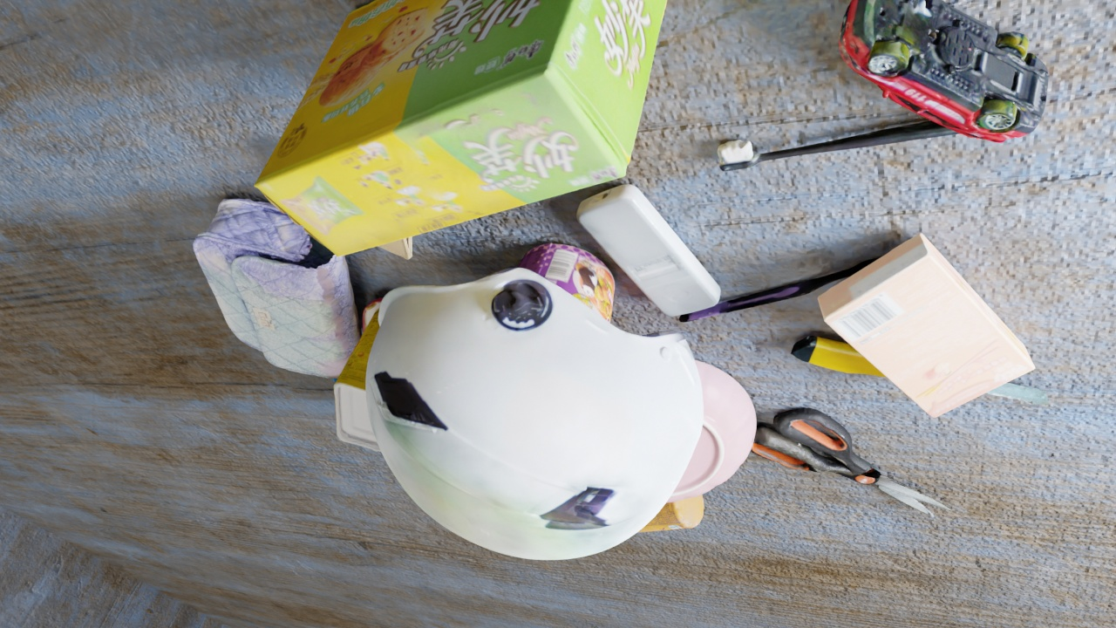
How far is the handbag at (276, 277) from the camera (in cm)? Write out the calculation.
Edge pixels: (198, 235), (353, 349)
Physical span ~ 18.5 cm
Span in pixels = sqrt((353 - 198)**2 + (349 - 235)**2) = 192 px
Focal length ~ 800 px
Depth = focal length * physical span / span in pixels = 800 * 18.5 / 192 = 77.1 cm
